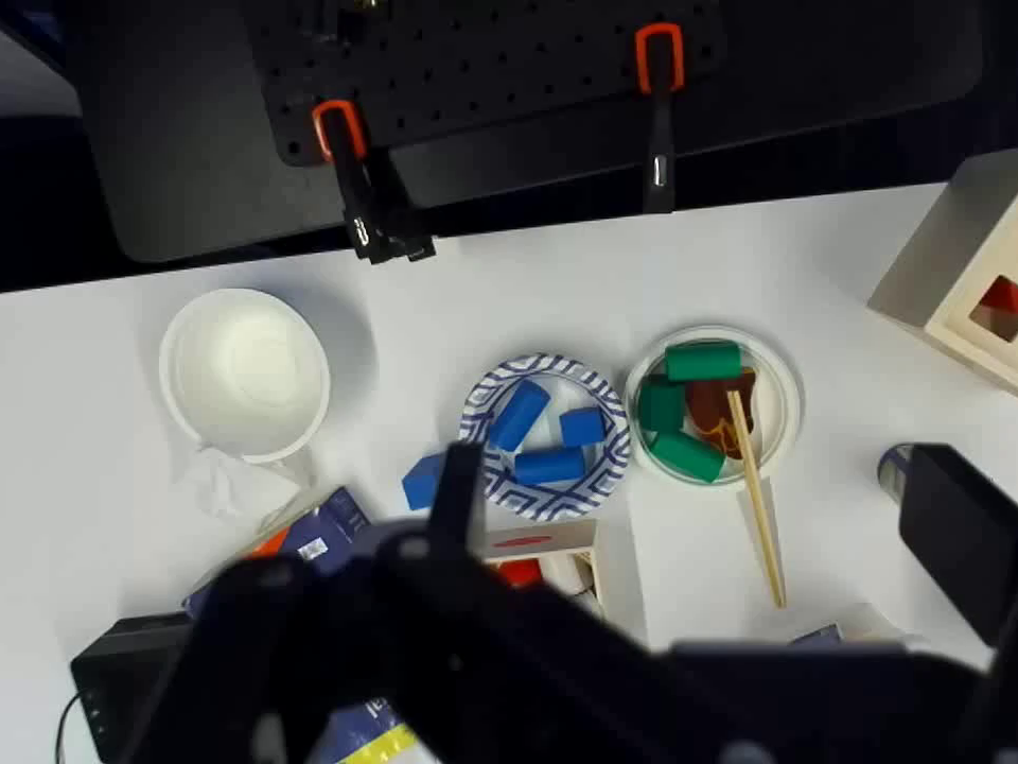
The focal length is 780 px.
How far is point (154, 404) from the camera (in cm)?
74.8
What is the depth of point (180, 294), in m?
0.72
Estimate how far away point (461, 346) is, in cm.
71.0
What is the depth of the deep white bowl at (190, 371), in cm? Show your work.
Real span ~ 15.0 cm
Edge pixels: (180, 310), (309, 440)
Span in the image = sqrt((309 - 180)**2 + (440 - 310)**2) = 183 px
Distance = focal length * real span / span in the image = 780 * 15.0 / 183 = 63.9 cm
